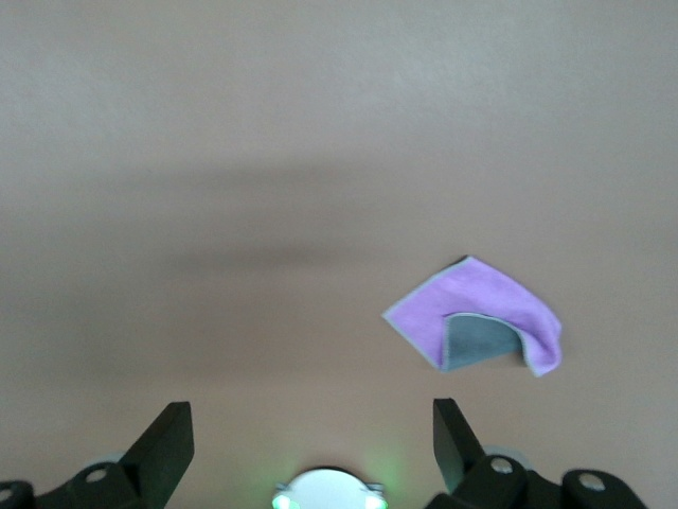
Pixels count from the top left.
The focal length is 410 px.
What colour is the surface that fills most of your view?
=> Greyish beige
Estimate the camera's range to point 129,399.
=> about 67.7 centimetres
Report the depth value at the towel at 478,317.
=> about 59.6 centimetres
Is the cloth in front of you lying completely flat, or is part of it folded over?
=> Partly folded over
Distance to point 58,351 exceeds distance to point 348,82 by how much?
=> about 14.7 centimetres
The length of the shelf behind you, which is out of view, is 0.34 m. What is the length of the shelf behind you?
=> The shelf behind me is 0.34 m long.
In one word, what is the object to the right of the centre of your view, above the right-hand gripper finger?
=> Cloth
